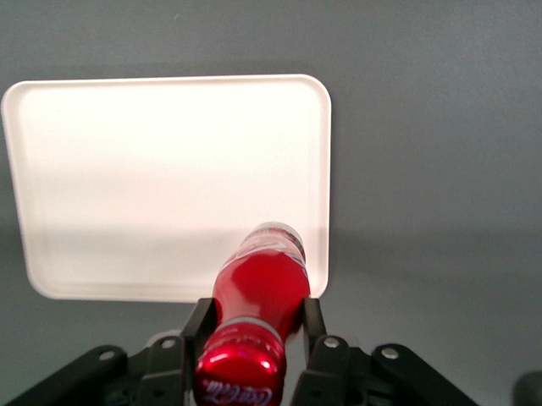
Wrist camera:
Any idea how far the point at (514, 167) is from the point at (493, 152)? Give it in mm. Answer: 31 millimetres.
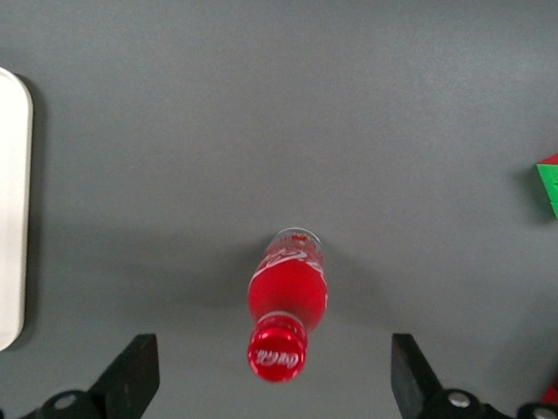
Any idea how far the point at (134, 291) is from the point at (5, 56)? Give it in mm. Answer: 241 millimetres.
